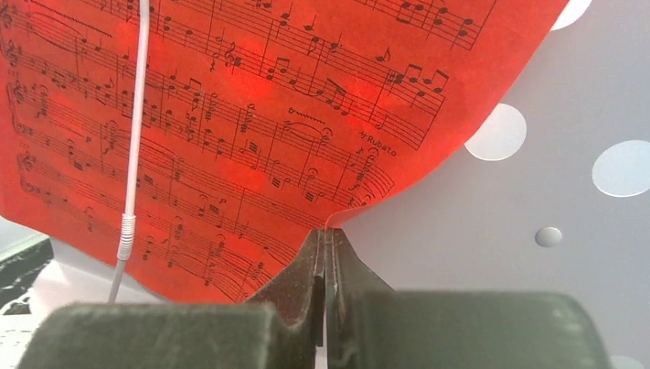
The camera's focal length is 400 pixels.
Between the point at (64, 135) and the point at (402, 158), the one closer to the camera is the point at (402, 158).
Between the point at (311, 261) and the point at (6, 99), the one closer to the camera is the point at (311, 261).
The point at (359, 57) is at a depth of twelve centimetres.
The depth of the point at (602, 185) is thirteen centimetres.
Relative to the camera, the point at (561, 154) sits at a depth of twelve centimetres.
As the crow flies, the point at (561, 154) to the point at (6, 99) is twenty-two centimetres.
